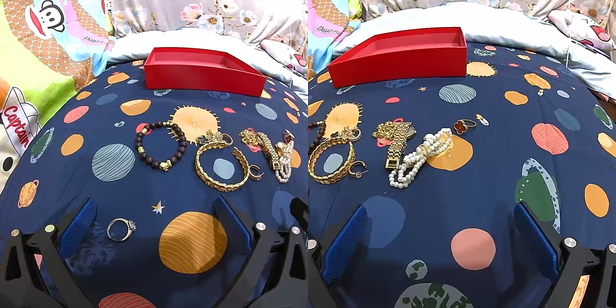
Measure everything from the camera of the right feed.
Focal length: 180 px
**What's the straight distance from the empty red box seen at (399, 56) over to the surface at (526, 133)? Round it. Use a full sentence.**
As the crow flies, the empty red box seen at (399, 56) to the surface at (526, 133) is 0.21 m.

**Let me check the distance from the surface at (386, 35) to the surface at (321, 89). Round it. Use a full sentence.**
As the crow flies, the surface at (386, 35) to the surface at (321, 89) is 0.24 m.

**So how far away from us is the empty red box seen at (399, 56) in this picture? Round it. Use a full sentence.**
From where the picture was taken, the empty red box seen at (399, 56) is about 0.23 m away.

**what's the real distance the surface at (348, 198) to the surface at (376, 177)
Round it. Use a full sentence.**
The estimated distance from the surface at (376, 177) to the surface at (348, 198) is 0.03 m.

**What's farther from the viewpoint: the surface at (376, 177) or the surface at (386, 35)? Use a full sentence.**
From the camera's viewpoint, the farther of the surface at (376, 177) and the surface at (386, 35) is the surface at (386, 35).

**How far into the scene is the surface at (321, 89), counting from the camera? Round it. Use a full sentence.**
The surface at (321, 89) sits 0.26 m from the camera.

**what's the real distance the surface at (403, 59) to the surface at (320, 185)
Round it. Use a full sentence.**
The direct distance between the surface at (403, 59) and the surface at (320, 185) works out to 0.21 m.

